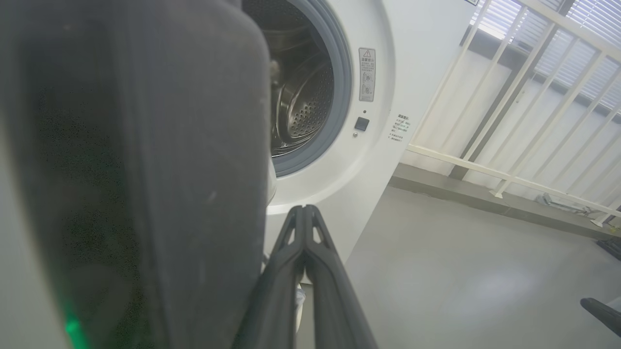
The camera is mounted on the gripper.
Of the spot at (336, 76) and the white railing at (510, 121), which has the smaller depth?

the spot at (336, 76)

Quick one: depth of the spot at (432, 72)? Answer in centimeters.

37.2 centimeters

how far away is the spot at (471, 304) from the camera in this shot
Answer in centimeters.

74.4 centimeters

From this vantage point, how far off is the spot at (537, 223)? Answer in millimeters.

1444 millimeters

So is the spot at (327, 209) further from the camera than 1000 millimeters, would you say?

nope

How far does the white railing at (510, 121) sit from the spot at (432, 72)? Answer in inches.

48.5 inches

